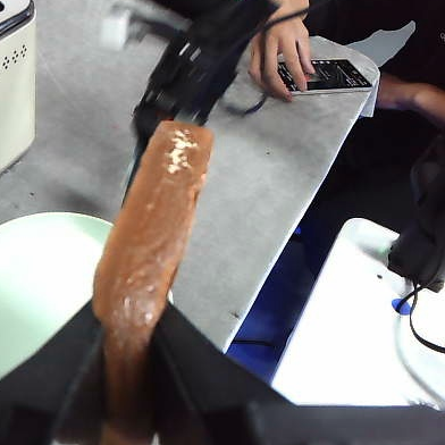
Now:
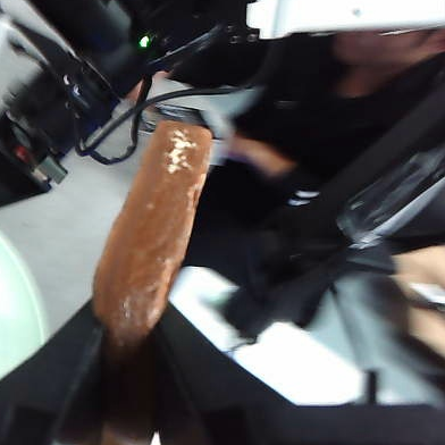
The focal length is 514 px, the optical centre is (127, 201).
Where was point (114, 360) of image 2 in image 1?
moved
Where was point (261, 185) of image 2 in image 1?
[434, 131]
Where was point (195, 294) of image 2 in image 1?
[356, 245]
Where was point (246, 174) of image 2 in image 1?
[414, 122]
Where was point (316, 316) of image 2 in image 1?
out of view
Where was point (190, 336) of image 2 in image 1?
on the gripper
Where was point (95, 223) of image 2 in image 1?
[240, 185]
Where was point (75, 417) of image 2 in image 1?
on the gripper
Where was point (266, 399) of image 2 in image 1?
on the gripper
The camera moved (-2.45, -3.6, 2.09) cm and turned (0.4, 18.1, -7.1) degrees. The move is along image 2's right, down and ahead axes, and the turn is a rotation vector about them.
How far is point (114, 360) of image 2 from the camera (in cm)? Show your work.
Match in image 1: it moved, so can't triangulate
Estimated depth ~ 10.6 cm
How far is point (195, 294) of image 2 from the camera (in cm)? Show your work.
Match in image 1: (356, 245)
Lens distortion: small
Without the rotation = (356, 245) rotated by (-0.4, -18.1, 7.1) degrees = (174, 261)
Disparity in y = 261 - 294 = -33 px
Pixels from centre = 261 - 201 = 60 px
Depth = (focal length * move down - pixels from centre * move ahead) / disparity = (514 * (-3.6) - 60 * 2.09) / (-33) = (-1850.4 - 125.4) / (-33) = -1975.8 / (-33) = 59.9 cm
